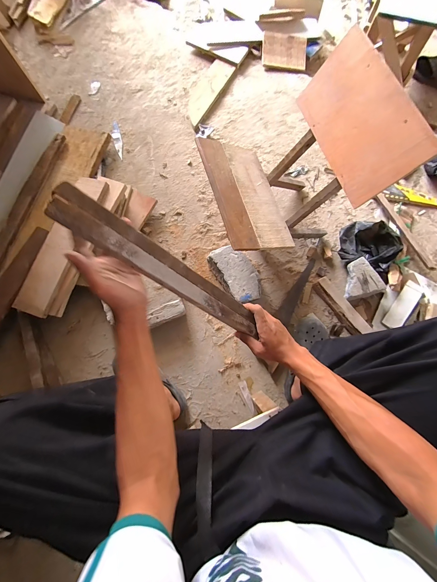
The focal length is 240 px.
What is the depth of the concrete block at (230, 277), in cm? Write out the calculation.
Edges: (219, 248), (254, 301)
Physical size: about 21.8 cm
Size in pixels = sqrt((254 - 219)^2 + (301 - 248)^2) = 64 px
Depth = focal length * physical size / size in pixels = 240 * 21.8 / 64 = 81.8 cm
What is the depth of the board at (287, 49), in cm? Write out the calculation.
Edges: (261, 51), (306, 51)
Physical size: about 20.0 cm
Size in pixels = 306 - 261 = 45 px
Depth = focal length * physical size / size in pixels = 240 * 20.0 / 45 = 106.7 cm
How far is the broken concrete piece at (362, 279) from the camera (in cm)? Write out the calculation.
Edges: (364, 257), (364, 298)
Physical size: about 14.0 cm
Size in pixels = 298 - 257 = 41 px
Depth = focal length * physical size / size in pixels = 240 * 14.0 / 41 = 82.0 cm
